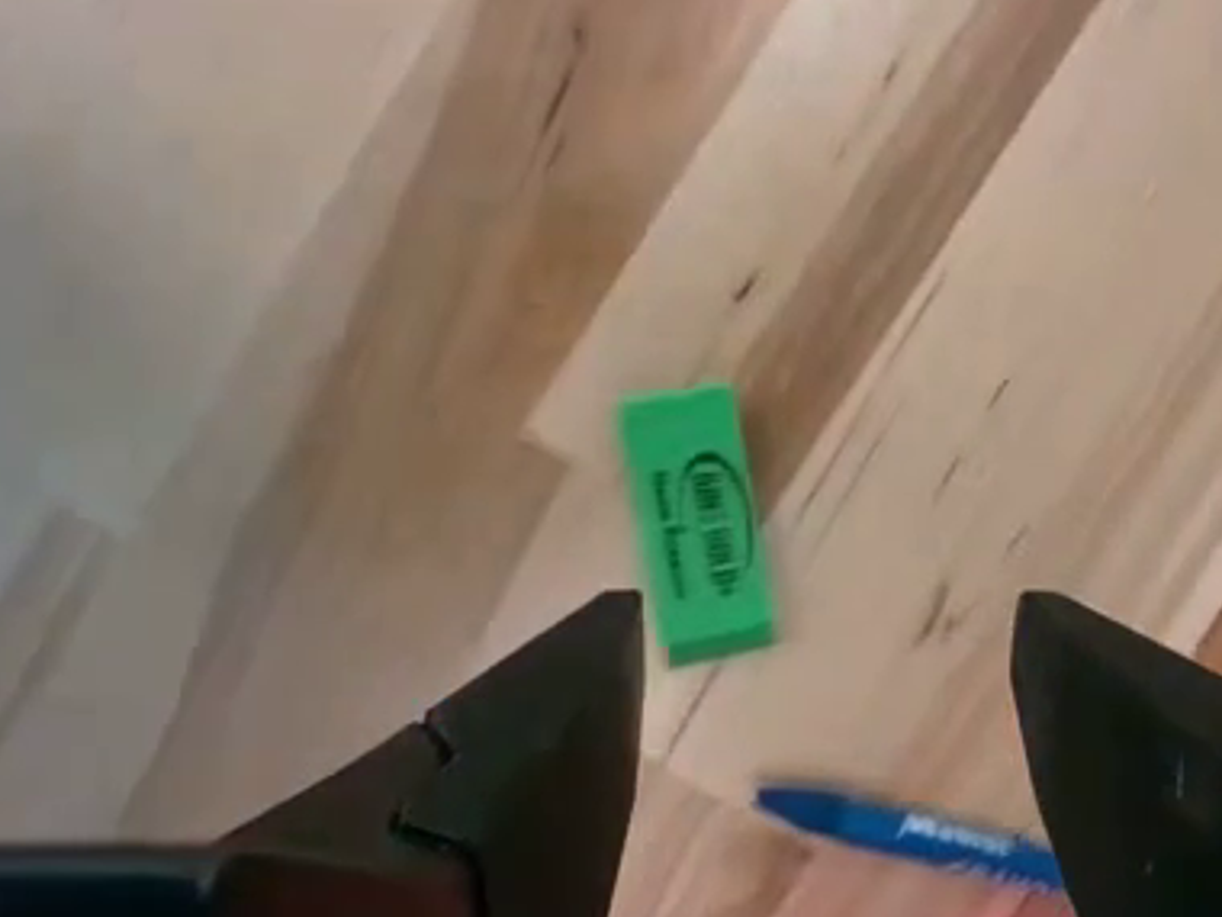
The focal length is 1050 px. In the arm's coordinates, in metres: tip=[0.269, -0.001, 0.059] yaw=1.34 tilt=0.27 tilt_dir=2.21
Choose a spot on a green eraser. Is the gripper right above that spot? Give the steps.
Green eraser: at (676, 426)
Going straight down, the gripper lands at: (742, 515)
Error right in the picture ~ -0.011 m
Error up in the picture ~ 0.016 m
Picture right, in the arm's axes = (cos(yaw), sin(yaw)) = (cos(1.34), sin(1.34)) = (0.229, 0.973)
Picture up, in the arm's axes = (-sin(yaw), cos(yaw)) = (-0.973, 0.229)
Move = error right * picture right + error up * picture up = -0.011 * (0.229, 0.973) + 0.016 * (-0.973, 0.229) = (-0.018, -0.007) m
Target = tip + move = (0.269, -0.001) + (-0.018, -0.007) = (0.251, -0.008) m
Length of the move = sqrt((-0.018)**2 + (-0.007)**2) = 0.019 m
Lined up (within 0.02 m)? 0.019 < 0.02, so yes
